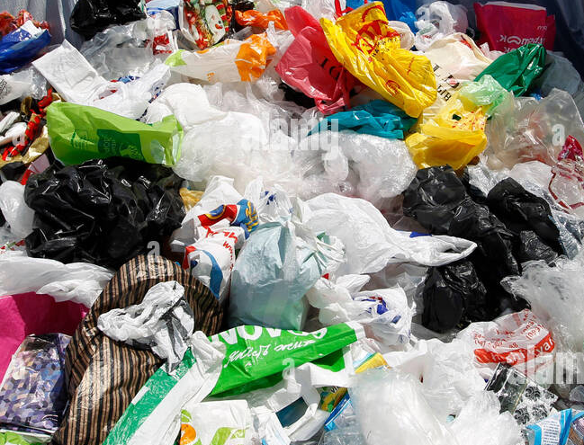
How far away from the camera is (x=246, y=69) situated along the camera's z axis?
3102 mm

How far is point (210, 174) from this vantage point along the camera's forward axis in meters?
2.66

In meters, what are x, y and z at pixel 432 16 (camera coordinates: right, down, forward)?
(0.76, -1.11, 3.55)

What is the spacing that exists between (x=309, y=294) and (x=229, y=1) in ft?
6.40

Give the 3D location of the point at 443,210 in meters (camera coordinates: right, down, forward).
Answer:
(0.59, -0.05, 2.63)

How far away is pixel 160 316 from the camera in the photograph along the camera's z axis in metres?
2.09

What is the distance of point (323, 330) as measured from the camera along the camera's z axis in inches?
85.8

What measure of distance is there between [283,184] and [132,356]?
0.98 m

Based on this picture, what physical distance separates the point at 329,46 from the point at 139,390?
182 centimetres

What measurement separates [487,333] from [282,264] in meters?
0.77

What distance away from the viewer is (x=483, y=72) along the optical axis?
10.7ft

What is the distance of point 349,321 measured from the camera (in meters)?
2.29

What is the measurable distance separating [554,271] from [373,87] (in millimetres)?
1143

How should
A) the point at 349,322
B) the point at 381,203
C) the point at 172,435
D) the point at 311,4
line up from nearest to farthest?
the point at 172,435 < the point at 349,322 < the point at 381,203 < the point at 311,4

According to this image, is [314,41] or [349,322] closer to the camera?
[349,322]

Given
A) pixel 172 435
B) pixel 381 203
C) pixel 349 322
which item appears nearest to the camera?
pixel 172 435

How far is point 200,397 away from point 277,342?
0.28 metres

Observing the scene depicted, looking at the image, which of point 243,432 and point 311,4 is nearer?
point 243,432

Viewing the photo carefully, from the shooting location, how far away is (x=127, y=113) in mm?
2757

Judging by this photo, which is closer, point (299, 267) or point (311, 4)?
point (299, 267)

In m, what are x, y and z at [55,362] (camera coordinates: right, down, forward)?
(-0.74, 0.43, 2.13)

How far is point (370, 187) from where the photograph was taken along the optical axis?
277 cm

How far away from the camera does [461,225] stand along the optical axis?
2600mm
